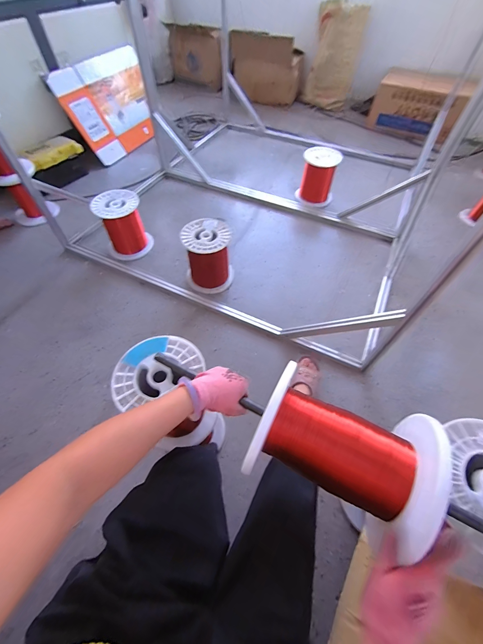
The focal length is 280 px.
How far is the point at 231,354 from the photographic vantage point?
40.56 inches

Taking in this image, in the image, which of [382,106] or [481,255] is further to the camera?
[382,106]

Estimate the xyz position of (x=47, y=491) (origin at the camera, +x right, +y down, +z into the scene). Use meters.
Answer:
(-0.185, 0.162, 0.264)

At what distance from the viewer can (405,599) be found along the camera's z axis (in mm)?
318

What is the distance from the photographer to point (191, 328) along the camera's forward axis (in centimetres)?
109.6

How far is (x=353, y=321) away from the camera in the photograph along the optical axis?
2.797 ft

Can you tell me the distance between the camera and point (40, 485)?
265mm

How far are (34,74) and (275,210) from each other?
145.7 centimetres

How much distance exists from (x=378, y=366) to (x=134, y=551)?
936 millimetres

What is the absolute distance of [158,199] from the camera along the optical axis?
1.63 m

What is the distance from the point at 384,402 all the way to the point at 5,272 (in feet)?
5.50

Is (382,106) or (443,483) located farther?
(382,106)

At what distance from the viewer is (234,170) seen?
1.74 m

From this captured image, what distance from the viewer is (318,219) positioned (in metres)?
1.57

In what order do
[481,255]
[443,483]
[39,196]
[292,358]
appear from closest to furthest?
[443,483] → [292,358] → [39,196] → [481,255]

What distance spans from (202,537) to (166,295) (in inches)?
36.32

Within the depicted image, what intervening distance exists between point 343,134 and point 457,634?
2714mm

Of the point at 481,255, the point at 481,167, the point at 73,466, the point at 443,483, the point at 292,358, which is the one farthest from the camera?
the point at 481,167

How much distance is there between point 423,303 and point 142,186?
162.0 cm

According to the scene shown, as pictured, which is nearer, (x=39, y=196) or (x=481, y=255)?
(x=39, y=196)

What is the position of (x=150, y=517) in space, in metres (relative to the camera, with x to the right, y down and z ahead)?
(-0.137, 0.294, 0.417)

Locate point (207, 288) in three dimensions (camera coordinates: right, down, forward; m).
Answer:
(-0.146, -0.144, 1.207)

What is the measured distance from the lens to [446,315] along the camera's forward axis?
51.77 inches
